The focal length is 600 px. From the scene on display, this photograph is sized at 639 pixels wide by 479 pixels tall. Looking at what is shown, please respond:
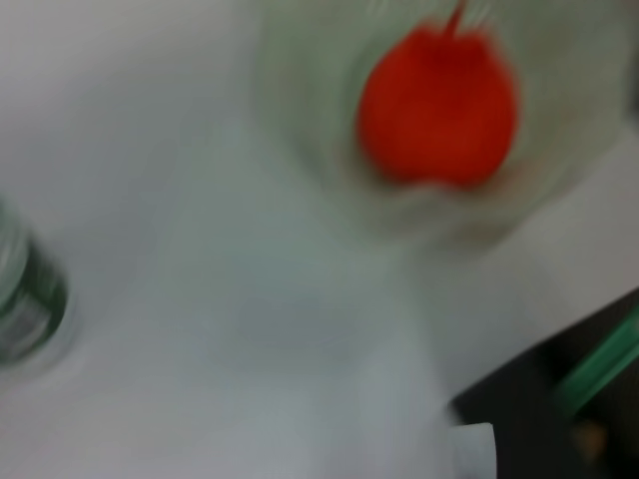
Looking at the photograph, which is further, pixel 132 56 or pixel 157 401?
pixel 132 56

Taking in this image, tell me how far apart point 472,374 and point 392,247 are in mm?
86

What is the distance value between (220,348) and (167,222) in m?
0.084

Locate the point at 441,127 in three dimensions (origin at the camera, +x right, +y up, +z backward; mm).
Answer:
(63, 62, -330)

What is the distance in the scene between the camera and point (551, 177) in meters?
0.344

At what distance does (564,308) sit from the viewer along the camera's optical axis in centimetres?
35.8

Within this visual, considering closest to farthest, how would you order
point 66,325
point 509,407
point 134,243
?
point 509,407, point 66,325, point 134,243

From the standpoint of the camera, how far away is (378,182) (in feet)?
1.222

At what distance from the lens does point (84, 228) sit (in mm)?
354

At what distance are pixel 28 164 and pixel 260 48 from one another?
0.513 ft

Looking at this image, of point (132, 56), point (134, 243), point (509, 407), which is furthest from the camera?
point (132, 56)

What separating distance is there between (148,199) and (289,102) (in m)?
0.103

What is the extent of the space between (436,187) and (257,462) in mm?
177

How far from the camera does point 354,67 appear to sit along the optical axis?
16.19 inches

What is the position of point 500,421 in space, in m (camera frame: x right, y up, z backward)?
(0.073, -0.075, -0.253)

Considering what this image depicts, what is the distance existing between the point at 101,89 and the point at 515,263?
11.19 inches

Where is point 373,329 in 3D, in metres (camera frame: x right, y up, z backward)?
(0.027, -0.051, -0.343)

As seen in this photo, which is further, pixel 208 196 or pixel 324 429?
pixel 208 196

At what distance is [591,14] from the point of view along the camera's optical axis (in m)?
0.373

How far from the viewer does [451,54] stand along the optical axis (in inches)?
13.24

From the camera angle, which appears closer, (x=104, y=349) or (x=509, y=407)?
(x=509, y=407)

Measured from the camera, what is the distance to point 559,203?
1.271ft

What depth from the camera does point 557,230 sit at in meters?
0.379
